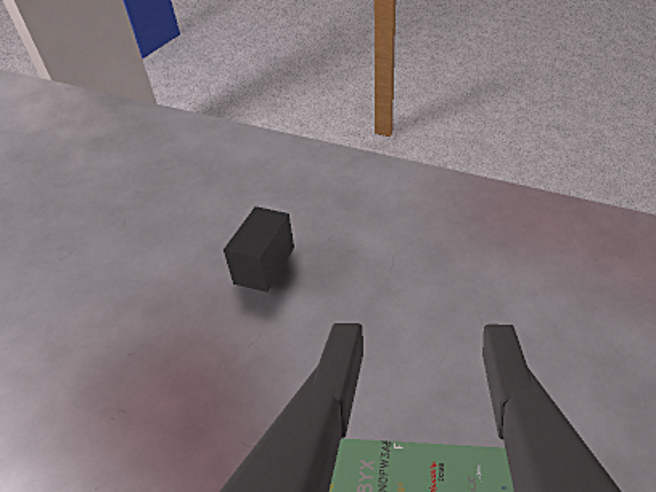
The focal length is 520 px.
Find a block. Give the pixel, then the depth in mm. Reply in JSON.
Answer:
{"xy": [259, 248], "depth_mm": 512}

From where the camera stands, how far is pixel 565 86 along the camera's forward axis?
2576 millimetres

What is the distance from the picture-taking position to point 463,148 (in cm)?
222.0

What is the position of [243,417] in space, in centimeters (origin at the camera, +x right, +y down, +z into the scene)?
(-6.4, 13.9, 44.6)

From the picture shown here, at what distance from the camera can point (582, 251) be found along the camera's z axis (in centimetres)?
54.3

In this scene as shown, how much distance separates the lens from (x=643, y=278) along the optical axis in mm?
509

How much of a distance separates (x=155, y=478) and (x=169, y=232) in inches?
10.59

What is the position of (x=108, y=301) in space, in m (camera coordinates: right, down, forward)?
(-0.201, 0.052, 0.545)

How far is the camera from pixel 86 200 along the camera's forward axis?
2.150 feet

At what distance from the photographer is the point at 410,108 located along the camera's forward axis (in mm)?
2470

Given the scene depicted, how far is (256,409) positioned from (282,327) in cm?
8.3

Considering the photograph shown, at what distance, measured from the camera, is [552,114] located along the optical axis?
2384 mm

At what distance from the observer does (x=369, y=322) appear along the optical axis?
0.501 metres
